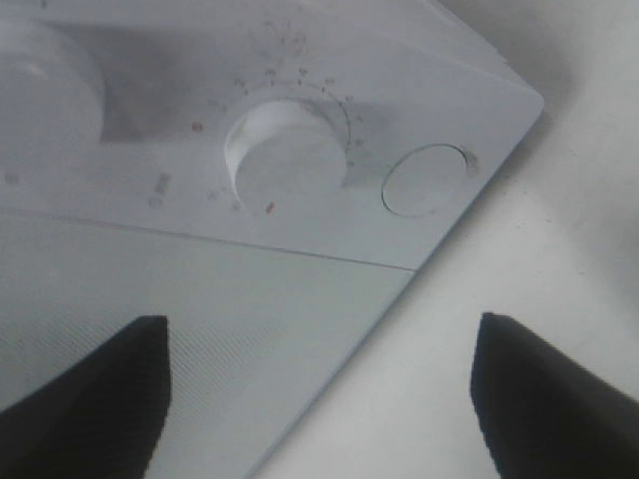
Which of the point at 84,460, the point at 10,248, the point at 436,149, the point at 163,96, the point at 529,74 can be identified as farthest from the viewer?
the point at 529,74

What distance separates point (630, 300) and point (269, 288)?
0.131m

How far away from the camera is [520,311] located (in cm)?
22.1

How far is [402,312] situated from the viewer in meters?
0.286

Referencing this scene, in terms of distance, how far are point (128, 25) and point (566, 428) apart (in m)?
0.133

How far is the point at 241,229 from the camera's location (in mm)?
197

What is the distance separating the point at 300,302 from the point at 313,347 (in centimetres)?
3.7

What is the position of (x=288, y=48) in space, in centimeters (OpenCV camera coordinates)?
(-0.9, -5.6, 15.6)

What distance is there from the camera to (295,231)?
205 millimetres

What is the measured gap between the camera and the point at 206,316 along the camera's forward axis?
226mm

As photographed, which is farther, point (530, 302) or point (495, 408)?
point (530, 302)

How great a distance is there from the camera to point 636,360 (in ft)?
0.584

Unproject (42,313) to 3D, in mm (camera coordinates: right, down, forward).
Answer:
(-101, 27, 199)

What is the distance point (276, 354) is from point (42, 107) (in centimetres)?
16.1

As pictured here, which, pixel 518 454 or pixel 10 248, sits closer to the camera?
pixel 518 454

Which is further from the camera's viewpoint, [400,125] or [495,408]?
[400,125]

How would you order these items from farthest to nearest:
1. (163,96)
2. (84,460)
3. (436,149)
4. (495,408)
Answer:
(436,149) > (163,96) > (495,408) > (84,460)

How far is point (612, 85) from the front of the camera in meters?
0.197

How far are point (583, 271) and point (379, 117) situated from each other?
94 mm

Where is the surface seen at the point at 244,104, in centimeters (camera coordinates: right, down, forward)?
(-2.3, -4.1, 16.3)

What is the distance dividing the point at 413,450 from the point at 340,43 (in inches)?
7.64

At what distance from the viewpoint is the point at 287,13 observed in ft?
0.491

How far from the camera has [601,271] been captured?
19.2 centimetres
